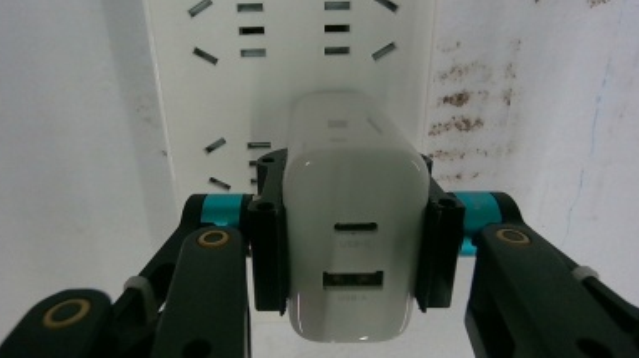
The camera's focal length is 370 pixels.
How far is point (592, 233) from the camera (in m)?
0.169
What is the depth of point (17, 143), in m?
0.146
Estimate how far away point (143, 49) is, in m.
0.135
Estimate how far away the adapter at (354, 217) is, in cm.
7.9
